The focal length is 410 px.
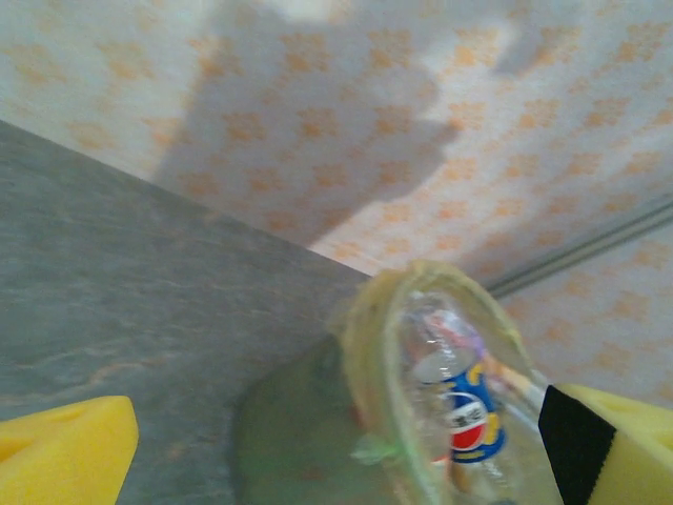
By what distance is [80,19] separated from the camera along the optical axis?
401mm

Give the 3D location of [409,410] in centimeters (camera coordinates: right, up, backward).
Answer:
(5.5, -11.0, -28.9)

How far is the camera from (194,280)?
556 millimetres

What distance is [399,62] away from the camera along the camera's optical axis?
462mm

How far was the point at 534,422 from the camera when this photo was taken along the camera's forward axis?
39.0 cm

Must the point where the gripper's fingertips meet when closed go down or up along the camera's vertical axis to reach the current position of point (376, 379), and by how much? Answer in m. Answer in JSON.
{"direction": "down", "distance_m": 0.057}

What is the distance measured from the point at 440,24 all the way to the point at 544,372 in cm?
64.0

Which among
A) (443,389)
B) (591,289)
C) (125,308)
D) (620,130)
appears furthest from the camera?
(591,289)

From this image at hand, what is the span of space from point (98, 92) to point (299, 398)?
404 mm

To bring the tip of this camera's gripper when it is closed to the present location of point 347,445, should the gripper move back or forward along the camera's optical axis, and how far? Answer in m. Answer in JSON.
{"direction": "forward", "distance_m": 0.235}

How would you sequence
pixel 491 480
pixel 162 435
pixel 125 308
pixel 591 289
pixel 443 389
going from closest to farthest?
pixel 443 389 → pixel 491 480 → pixel 162 435 → pixel 125 308 → pixel 591 289

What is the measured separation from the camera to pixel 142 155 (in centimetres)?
54.2

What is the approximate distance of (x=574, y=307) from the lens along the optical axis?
2.508ft

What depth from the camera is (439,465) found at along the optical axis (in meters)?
0.304

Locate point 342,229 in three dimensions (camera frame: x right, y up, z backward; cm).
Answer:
(1.9, 4.0, -70.3)

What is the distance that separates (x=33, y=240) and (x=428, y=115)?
0.482 metres

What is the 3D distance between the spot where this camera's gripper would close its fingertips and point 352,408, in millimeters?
250

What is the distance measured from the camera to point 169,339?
1.623ft

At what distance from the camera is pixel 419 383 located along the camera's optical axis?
329 mm

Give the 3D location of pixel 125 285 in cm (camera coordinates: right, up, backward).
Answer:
(-24.4, -3.8, -48.8)

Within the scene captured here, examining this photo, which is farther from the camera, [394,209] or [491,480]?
[394,209]

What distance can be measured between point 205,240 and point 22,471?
21.80 inches

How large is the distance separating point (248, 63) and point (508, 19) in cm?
28.0

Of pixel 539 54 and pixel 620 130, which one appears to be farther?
pixel 620 130

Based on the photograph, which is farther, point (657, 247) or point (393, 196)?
point (657, 247)

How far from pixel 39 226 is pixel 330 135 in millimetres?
356

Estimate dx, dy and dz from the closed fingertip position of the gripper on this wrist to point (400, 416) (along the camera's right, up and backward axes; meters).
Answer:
(0.046, -0.076, -0.188)
